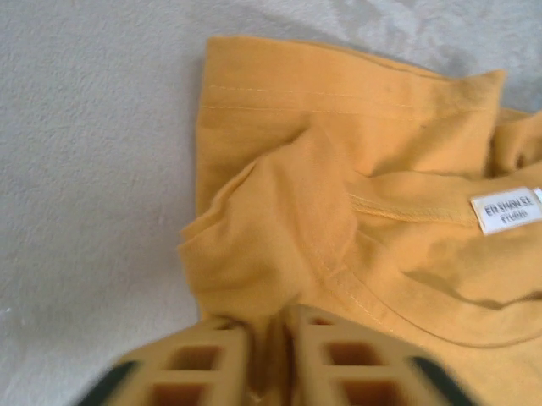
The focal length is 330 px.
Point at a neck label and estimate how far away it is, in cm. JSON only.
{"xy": [506, 209], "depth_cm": 15.5}
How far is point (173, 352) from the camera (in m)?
0.069
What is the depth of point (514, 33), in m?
0.198
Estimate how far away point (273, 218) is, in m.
0.102
